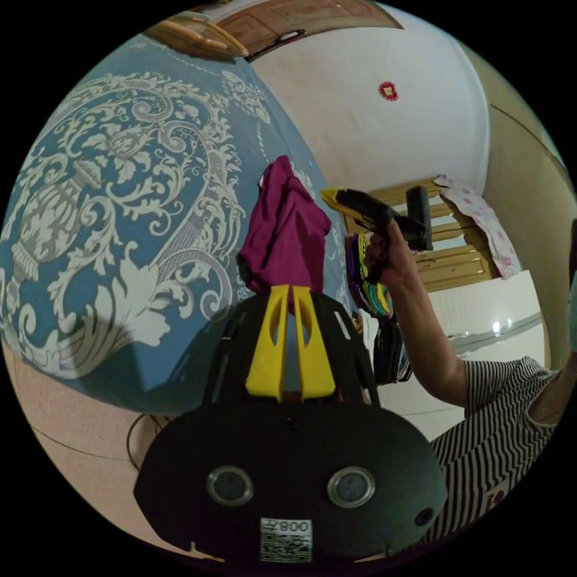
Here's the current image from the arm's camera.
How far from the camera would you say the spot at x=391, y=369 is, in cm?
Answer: 125.7
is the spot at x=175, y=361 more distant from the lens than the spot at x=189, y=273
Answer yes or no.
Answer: No
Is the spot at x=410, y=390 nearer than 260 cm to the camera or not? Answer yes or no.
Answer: Yes
